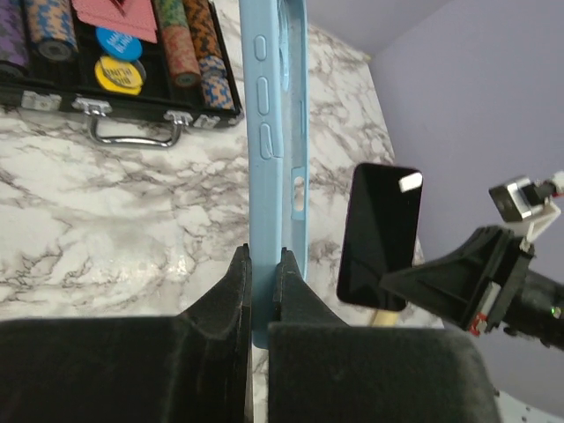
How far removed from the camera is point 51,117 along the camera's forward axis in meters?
0.35

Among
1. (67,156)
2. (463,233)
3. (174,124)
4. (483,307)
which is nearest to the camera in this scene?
(483,307)

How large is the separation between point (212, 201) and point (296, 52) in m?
0.31

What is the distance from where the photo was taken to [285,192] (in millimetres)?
172

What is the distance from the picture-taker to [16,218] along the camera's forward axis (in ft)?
0.99

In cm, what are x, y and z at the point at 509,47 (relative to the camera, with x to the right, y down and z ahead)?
(46.3, -34.6, 70.1)

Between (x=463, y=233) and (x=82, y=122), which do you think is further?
(x=463, y=233)

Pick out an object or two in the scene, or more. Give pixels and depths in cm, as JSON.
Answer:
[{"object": "case", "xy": [274, 132], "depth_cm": 11.3}]

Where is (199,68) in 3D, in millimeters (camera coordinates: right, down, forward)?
(-113, -197, 459)

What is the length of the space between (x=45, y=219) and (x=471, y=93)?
818 mm

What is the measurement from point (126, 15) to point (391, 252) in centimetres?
41.2

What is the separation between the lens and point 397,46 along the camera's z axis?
883 millimetres

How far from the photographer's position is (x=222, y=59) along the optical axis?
0.49 metres

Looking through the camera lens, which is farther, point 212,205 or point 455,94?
point 455,94

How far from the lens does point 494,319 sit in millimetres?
291

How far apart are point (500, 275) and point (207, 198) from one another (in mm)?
331

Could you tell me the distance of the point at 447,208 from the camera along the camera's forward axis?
79.2cm

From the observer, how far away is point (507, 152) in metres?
0.70
